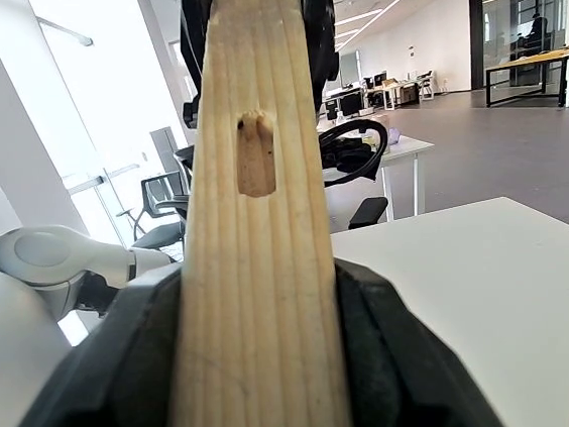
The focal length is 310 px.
Prompt: Estimate, in the real 3D scene, the distance from the spot at (251, 177) to the spot at (246, 380). Reply in plain English.
Response: The straight-line distance between the spot at (251, 177) and the spot at (246, 380) is 0.058 m.

Prompt: Give the depth of the spot at (246, 380) relative to the camera. Reply in plain English.
Response: Looking through the camera, the spot at (246, 380) is about 0.067 m away.

Prompt: which one is more distant the spot at (307, 138) or the spot at (152, 308)
Reply in plain English.
Response: Looking at the spot at (307, 138) and the spot at (152, 308), the one further back is the spot at (307, 138).

Prompt: How far is the spot at (248, 232) from me, looking through this camera? Reply in plain English.
Response: From the lens, the spot at (248, 232) is about 0.083 m away.

Prompt: I want to know how far the spot at (343, 267) is from the camera. Reply in plain English.
Response: The range from the camera to the spot at (343, 267) is 0.081 m.

Prompt: What is the depth value of the spot at (251, 177)? Reply in plain English.
Response: From where the picture was taken, the spot at (251, 177) is about 0.098 m away.

Prompt: What distance separates the spot at (392, 311) from the camera? Reply in plain English.
Response: Relative to the camera, the spot at (392, 311) sits at a depth of 0.063 m.

Prompt: Determine the distance from the spot at (392, 311) to the spot at (307, 138). Reply in plain English.
Response: The 3D distance between the spot at (392, 311) and the spot at (307, 138) comes to 0.058 m.

